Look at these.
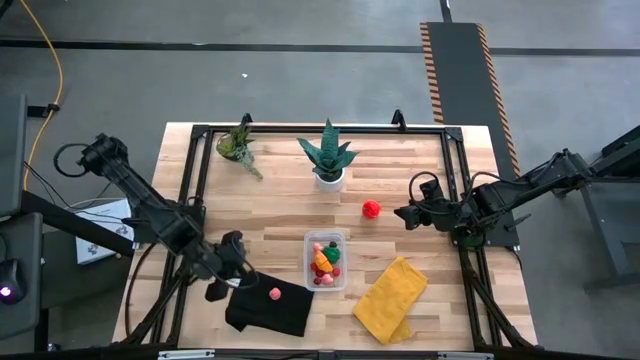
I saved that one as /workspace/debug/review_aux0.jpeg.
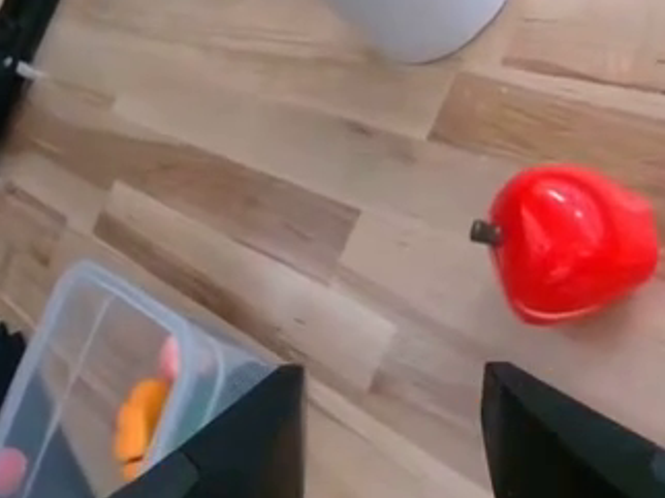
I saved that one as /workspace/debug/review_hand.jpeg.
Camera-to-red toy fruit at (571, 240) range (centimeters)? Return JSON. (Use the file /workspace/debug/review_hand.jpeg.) {"result_cm": 22.8}
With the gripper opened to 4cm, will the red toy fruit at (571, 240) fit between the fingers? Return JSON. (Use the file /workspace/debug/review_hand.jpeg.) {"result": false}
